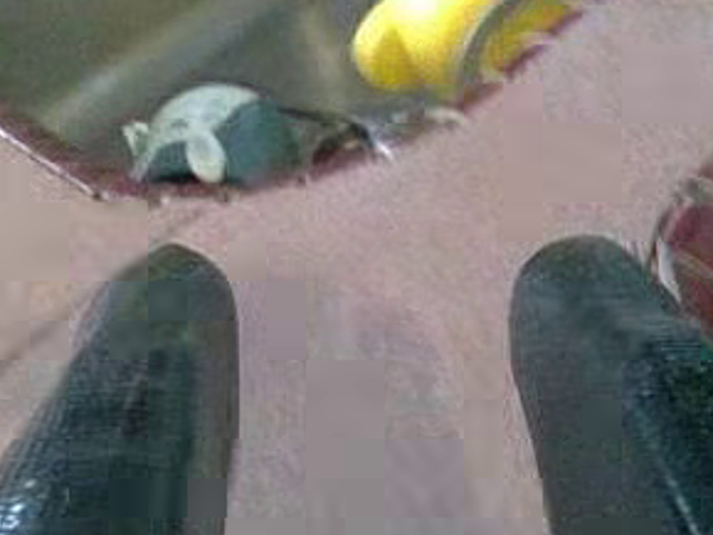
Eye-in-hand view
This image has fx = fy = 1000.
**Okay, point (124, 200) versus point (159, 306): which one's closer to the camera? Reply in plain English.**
In the comparison between point (124, 200) and point (159, 306), the closer to the camera is point (159, 306).

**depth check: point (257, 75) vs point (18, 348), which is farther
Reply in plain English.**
Of the pair point (257, 75) and point (18, 348), the one farther out is point (257, 75).

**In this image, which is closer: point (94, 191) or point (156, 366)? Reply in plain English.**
When point (94, 191) and point (156, 366) are compared by distance to the camera, the closer is point (156, 366).

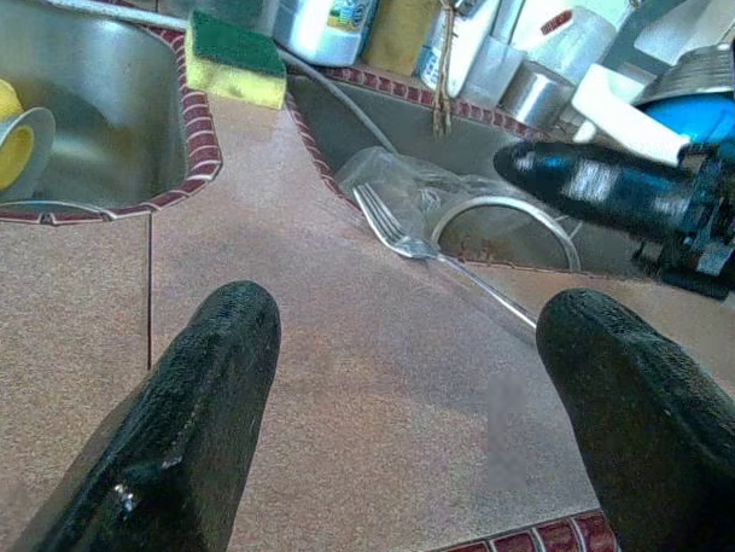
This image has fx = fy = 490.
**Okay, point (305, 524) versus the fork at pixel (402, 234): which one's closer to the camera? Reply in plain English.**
In the comparison between point (305, 524) and the fork at pixel (402, 234), the closer to the camera is point (305, 524).

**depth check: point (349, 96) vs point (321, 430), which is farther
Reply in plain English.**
Of the pair point (349, 96) and point (321, 430), the one farther out is point (349, 96).

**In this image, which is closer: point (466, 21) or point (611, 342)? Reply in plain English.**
When point (466, 21) and point (611, 342) are compared by distance to the camera, the closer is point (611, 342).

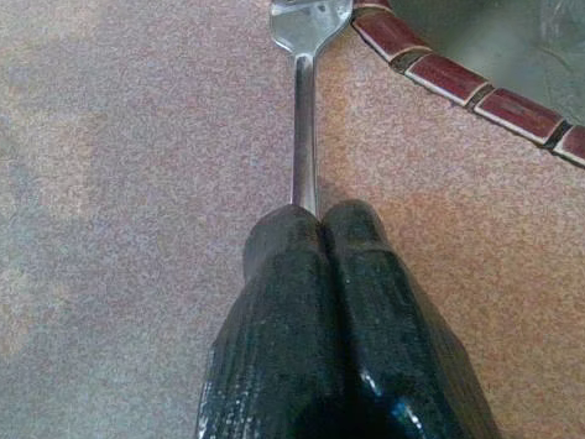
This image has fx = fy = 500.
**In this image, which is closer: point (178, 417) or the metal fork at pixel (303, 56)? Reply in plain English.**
When point (178, 417) and the metal fork at pixel (303, 56) are compared by distance to the camera, the closer is point (178, 417).

